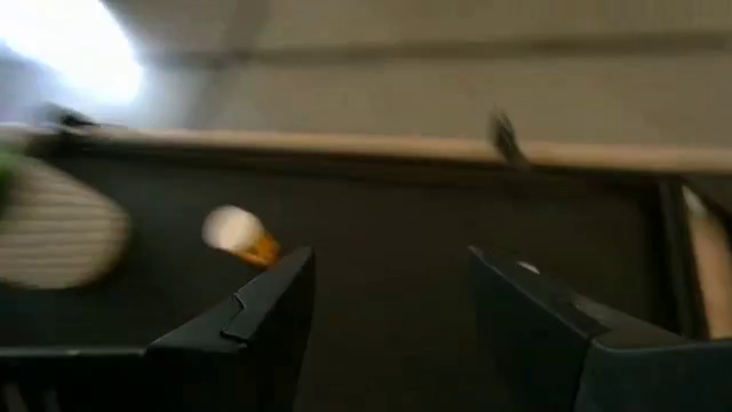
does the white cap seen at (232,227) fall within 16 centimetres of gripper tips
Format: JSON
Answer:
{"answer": false}
